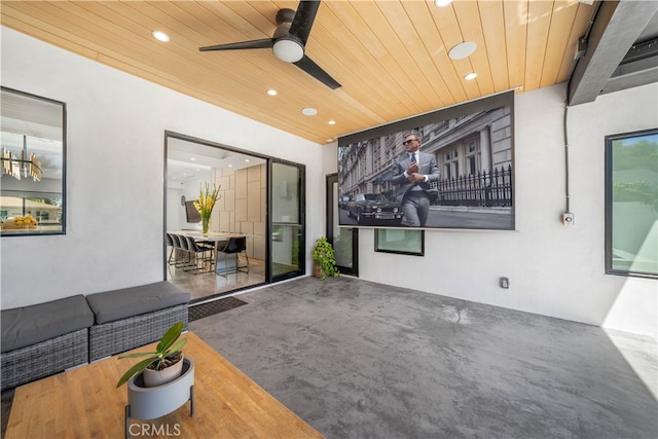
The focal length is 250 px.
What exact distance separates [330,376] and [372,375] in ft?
1.14

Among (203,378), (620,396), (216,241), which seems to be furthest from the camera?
(216,241)

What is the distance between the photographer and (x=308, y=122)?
434 cm

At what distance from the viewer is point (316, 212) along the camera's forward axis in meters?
5.45

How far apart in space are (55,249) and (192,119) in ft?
6.90

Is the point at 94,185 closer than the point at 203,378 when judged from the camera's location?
No

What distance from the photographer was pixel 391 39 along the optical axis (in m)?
2.31

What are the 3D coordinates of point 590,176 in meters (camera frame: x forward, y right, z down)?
(2.92, 3.09, -0.51)

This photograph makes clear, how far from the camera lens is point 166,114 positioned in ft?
10.4

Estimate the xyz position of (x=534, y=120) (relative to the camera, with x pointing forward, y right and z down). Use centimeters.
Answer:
(327, 271, -131)

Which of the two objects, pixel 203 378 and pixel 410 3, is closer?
pixel 203 378

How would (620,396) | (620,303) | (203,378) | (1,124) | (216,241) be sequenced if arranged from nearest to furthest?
1. (203,378)
2. (620,396)
3. (1,124)
4. (620,303)
5. (216,241)

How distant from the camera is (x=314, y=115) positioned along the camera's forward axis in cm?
403

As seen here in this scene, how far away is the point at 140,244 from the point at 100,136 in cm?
124

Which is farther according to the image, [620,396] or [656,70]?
[656,70]

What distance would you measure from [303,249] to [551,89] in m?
4.56

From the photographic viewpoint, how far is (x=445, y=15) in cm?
204

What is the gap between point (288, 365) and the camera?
216 centimetres

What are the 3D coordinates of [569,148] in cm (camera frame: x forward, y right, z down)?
(304, 295, -87)

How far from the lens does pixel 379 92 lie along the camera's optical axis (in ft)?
10.8

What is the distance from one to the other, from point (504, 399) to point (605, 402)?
2.25 feet

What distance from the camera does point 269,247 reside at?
456 cm

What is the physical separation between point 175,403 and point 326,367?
1397 millimetres
